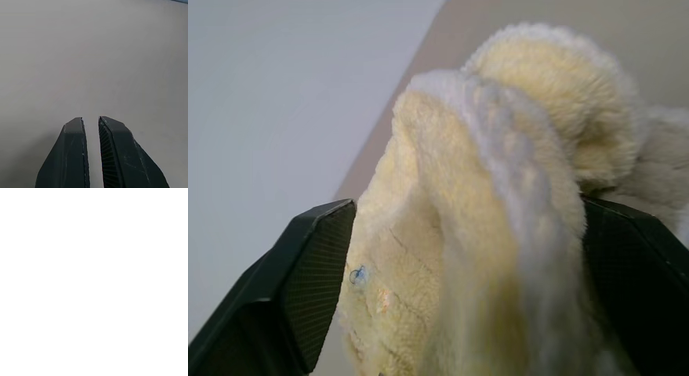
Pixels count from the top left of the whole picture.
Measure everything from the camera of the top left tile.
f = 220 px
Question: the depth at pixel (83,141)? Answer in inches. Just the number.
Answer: 2.9

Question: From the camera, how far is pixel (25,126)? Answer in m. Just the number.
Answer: 0.120

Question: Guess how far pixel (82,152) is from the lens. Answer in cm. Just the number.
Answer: 6.8

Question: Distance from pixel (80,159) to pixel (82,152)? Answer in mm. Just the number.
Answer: 3

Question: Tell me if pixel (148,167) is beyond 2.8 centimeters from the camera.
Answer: yes

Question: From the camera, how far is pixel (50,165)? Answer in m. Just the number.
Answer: 0.064

